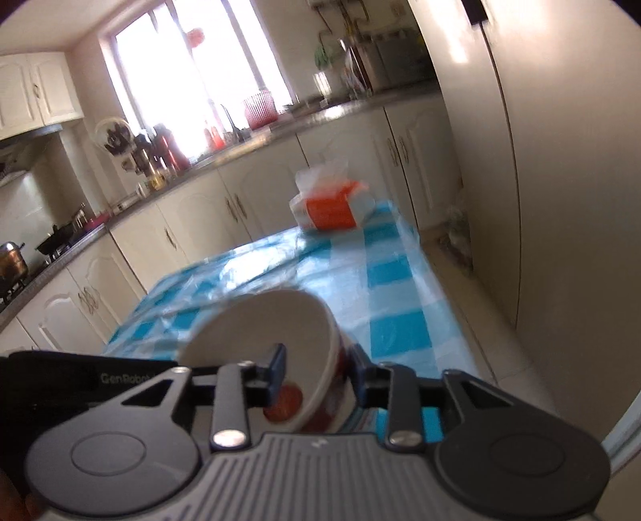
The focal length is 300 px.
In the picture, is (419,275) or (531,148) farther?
(531,148)

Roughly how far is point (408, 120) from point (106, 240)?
1.641 metres

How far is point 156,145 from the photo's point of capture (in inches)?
56.97

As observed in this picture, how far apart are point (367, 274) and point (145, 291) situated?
1649 millimetres

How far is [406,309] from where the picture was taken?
0.278 metres

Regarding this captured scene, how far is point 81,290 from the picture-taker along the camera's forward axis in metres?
1.119

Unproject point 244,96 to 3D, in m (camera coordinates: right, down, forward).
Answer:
(-0.421, -1.044, 1.428)

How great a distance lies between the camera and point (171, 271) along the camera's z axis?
150.1 centimetres

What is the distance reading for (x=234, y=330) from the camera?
16.7 centimetres

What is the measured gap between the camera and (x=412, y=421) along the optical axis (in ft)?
0.205

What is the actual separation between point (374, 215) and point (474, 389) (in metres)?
0.452

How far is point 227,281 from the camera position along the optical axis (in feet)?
1.617

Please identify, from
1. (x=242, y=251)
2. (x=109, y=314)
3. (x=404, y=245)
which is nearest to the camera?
(x=404, y=245)

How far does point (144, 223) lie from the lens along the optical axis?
53.38 inches

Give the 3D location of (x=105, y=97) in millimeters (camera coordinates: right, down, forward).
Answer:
(-1450, -1243, 1348)

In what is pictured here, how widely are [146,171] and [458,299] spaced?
180.2 cm

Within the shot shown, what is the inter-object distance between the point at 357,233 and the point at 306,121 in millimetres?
888

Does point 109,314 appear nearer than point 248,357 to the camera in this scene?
No

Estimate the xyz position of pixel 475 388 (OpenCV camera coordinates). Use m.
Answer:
(0.046, 0.032, 0.076)

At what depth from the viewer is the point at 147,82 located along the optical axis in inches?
56.74

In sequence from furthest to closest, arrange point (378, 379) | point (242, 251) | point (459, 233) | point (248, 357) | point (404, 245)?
point (459, 233) > point (242, 251) > point (404, 245) > point (248, 357) > point (378, 379)

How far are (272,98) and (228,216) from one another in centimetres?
75.1
